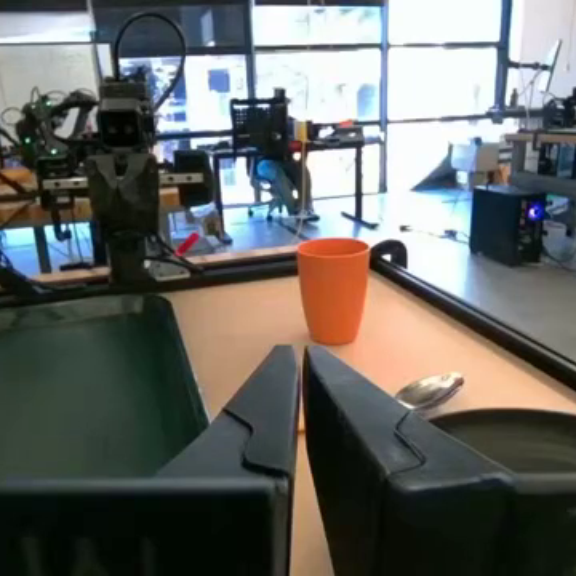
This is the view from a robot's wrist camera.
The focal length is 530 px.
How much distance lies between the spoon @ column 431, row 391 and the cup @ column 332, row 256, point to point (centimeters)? That's roughly 17.1 cm.
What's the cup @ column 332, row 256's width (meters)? That'd be about 0.069 m.
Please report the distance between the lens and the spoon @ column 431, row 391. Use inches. That's 17.4 in.
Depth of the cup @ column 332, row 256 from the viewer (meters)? 0.542 m from the camera.
